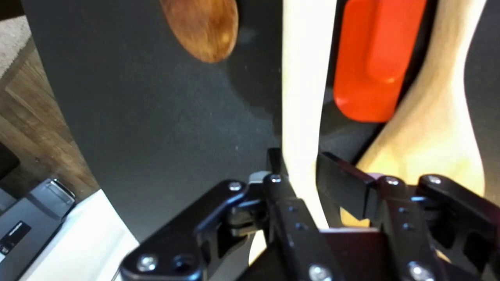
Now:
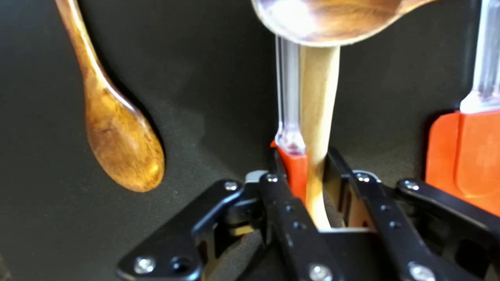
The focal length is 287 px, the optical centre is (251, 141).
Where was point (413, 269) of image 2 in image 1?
on the gripper
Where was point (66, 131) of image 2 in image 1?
out of view
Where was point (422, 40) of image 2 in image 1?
out of view
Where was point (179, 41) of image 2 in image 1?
out of view
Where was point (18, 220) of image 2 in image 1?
[82, 88]
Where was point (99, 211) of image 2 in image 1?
[162, 84]
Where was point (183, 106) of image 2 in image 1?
out of view
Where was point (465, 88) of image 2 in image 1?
out of view
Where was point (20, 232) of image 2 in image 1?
[84, 101]
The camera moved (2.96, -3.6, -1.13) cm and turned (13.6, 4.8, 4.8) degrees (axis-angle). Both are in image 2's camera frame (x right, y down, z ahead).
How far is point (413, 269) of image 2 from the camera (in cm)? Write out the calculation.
Same point in image 1: it moves with the camera, so can't triangulate
Depth ≈ 7.0 cm
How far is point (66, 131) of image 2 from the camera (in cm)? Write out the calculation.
Same point in image 1: out of view, so can't triangulate
Depth ≈ 18.0 cm
